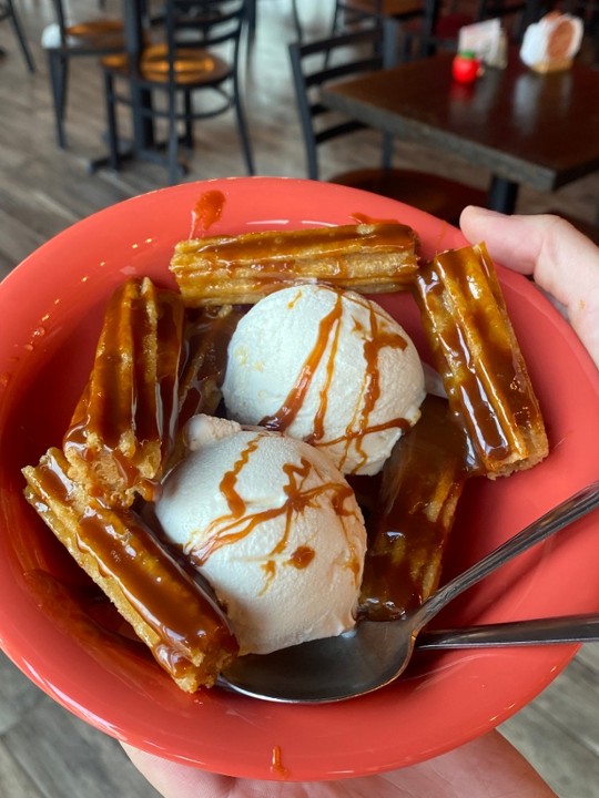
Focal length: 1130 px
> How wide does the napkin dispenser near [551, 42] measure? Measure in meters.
0.13
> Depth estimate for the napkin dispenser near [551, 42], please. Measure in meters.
2.53
